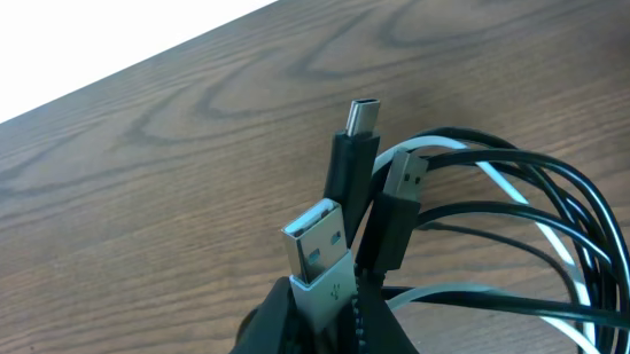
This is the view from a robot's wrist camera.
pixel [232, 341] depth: 315 millimeters
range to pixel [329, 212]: 78 millimeters
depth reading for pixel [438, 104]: 324 millimeters
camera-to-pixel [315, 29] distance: 390 millimeters
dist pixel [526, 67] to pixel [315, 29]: 207 millimeters
